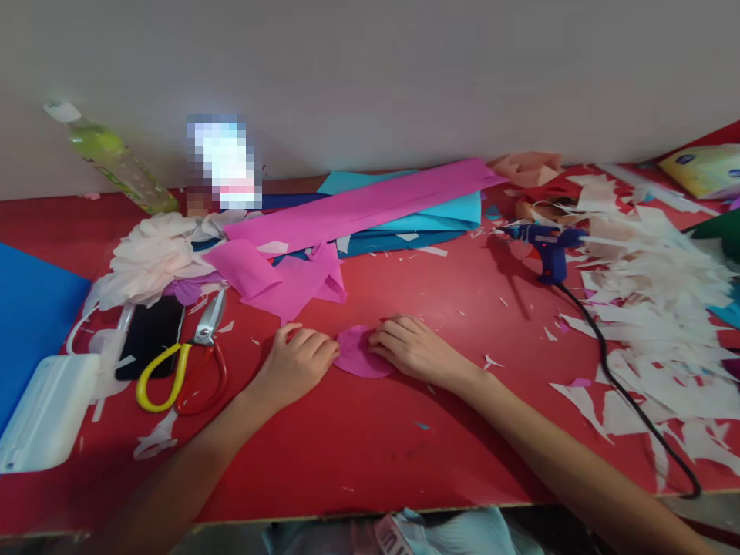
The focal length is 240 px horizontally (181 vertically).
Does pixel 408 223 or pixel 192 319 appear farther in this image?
pixel 408 223

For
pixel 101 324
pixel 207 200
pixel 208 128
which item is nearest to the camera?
pixel 101 324

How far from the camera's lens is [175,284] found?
323 millimetres

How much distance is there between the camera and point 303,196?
0.426 meters

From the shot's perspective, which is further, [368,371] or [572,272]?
[572,272]

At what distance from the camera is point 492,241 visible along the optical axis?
47.4 centimetres

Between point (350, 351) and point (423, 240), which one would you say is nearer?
point (350, 351)

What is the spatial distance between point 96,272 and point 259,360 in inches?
13.88

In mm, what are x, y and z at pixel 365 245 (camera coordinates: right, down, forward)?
(-10, -73, 424)

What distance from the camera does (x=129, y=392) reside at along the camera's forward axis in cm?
25.3

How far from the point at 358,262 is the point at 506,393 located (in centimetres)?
28.0

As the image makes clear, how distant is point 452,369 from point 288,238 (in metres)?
0.330

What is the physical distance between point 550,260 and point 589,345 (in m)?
0.160

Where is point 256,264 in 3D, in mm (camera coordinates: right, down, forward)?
(-181, -29, 360)

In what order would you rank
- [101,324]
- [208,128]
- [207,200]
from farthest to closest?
[207,200] → [208,128] → [101,324]

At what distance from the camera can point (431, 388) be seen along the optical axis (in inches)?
12.48

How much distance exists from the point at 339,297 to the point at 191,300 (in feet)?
0.730

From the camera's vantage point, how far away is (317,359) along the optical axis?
0.873 ft

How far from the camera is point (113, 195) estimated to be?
0.414 meters

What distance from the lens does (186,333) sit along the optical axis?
0.295m

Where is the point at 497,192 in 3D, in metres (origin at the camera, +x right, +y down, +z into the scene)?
(0.244, -0.221, 0.546)

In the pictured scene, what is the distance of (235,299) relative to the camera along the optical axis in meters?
0.338

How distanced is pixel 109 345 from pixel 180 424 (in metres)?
0.167
